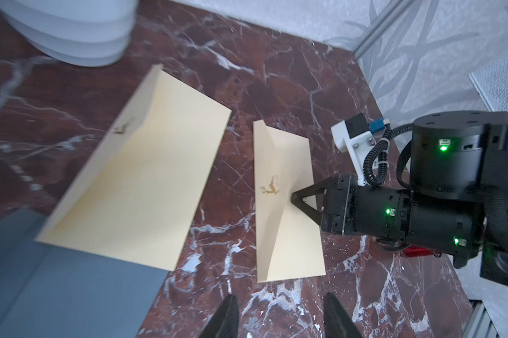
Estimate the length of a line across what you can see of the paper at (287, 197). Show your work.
True size ≈ 22.0 cm
Endpoints: (284, 131), (291, 278)
Size in the image = √((291 − 284)² + (278 − 131)²) = 147 px
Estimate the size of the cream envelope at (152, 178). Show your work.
True size ≈ 21.8 cm
Endpoints: (103, 255), (206, 96)
Size in the image = √((206 − 103)² + (255 − 96)²) = 189 px
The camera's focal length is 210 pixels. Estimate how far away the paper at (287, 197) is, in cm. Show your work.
Distance = focal length × true size / size in the image = 210 × 22.0 / 147 = 31.4 cm
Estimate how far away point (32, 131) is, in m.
0.195
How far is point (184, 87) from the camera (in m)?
0.291
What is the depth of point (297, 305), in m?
0.277
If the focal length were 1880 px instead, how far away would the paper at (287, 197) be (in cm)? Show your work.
Distance = focal length × true size / size in the image = 1880 × 22.0 / 147 = 281.4 cm
